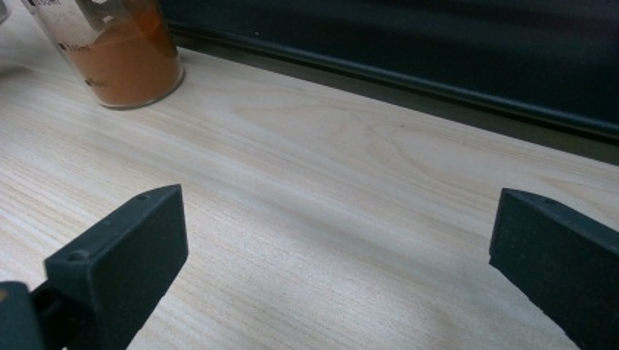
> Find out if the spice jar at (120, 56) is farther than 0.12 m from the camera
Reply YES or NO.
YES
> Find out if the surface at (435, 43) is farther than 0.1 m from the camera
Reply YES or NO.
YES
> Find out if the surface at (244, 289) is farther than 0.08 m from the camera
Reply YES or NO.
YES
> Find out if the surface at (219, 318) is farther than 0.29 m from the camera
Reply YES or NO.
NO
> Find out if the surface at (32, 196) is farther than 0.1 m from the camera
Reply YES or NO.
YES
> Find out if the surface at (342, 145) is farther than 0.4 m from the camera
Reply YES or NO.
NO
